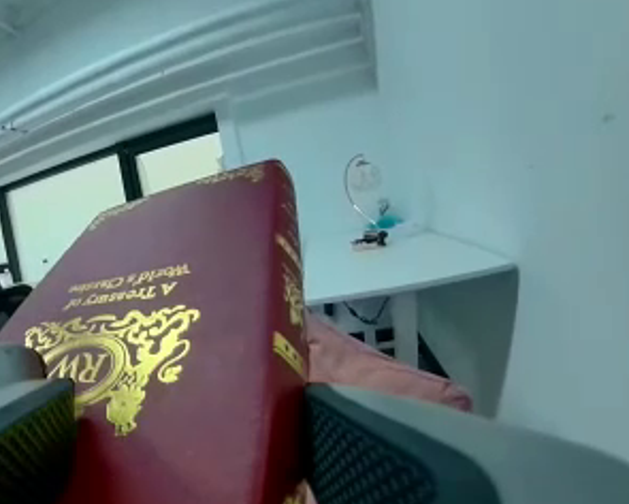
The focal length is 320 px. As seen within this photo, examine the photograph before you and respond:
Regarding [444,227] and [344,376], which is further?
[444,227]

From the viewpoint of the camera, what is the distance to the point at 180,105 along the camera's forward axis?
191.7 centimetres

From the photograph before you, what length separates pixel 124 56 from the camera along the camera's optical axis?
1.35 metres

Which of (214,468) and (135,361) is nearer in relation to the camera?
(214,468)

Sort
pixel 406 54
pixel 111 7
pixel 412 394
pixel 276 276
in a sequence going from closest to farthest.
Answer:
pixel 276 276 → pixel 412 394 → pixel 406 54 → pixel 111 7

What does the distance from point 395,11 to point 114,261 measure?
1.59 m

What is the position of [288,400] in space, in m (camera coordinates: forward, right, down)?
(0.091, -0.005, 0.042)

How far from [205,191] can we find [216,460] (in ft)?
0.37

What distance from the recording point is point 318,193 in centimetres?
201.4

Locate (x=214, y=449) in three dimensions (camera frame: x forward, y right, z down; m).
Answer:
(0.074, -0.022, 0.051)

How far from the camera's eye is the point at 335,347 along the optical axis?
846mm

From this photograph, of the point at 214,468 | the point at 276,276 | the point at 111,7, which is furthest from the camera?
the point at 111,7

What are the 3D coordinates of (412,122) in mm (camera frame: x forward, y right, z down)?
(1519, 483, -585)

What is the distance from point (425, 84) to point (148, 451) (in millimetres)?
1458

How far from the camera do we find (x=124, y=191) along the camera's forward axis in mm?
2226

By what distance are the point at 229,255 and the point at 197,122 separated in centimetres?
238.6

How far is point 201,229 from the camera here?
12.6cm

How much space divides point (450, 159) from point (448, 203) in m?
0.18

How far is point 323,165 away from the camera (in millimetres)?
1994

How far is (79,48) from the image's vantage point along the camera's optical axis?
162.8 cm

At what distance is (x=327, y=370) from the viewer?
2.718 ft

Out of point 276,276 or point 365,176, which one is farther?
point 365,176

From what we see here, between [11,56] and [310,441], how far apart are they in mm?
3319
